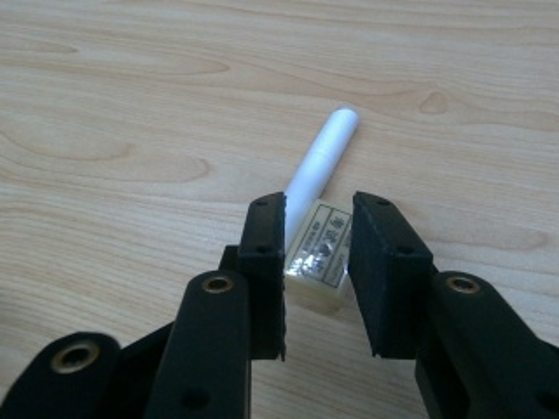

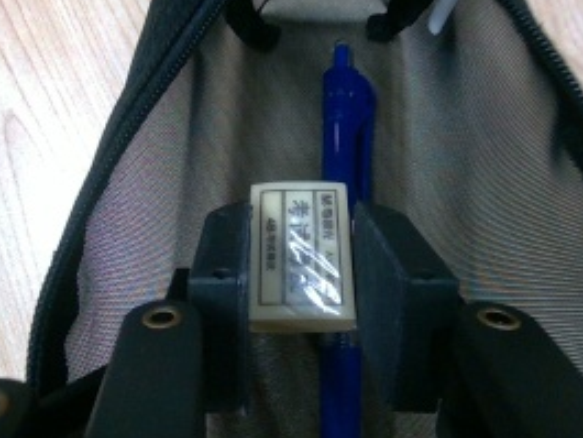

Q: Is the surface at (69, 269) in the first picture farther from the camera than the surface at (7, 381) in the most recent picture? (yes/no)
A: yes
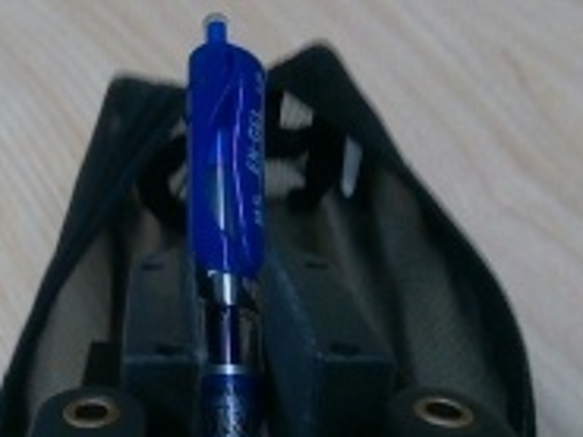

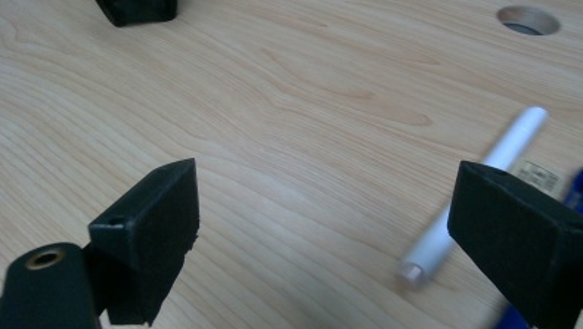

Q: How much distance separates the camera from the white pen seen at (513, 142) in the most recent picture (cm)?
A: 18.0cm
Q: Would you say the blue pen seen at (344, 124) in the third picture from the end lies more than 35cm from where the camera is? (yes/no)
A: no
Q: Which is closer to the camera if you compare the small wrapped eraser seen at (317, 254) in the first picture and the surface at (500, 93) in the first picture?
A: the small wrapped eraser seen at (317, 254) in the first picture
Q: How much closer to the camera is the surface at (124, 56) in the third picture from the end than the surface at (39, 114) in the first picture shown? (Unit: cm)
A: 3.5cm
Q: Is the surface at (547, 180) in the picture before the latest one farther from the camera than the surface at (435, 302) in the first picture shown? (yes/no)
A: yes
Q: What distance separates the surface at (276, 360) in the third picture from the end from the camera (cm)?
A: 14.5cm
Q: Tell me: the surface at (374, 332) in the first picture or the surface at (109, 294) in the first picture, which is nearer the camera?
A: the surface at (374, 332) in the first picture
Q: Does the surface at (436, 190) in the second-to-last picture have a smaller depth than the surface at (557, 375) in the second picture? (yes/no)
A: no
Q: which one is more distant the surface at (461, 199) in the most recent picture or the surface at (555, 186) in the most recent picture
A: the surface at (555, 186) in the most recent picture
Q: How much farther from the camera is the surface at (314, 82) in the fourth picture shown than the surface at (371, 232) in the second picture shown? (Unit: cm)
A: 14.0cm
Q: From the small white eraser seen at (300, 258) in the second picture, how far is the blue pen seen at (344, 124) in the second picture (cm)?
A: 6.3cm
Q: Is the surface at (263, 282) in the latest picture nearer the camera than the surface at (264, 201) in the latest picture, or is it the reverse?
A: the surface at (263, 282) in the latest picture
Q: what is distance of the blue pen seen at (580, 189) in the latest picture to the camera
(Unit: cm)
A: 16.5cm
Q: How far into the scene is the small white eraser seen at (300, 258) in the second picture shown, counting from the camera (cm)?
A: 10.0cm
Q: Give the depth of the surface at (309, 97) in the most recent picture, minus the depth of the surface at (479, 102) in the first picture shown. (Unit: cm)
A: 5.3cm
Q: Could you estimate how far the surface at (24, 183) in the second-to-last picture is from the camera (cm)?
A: 23.8cm
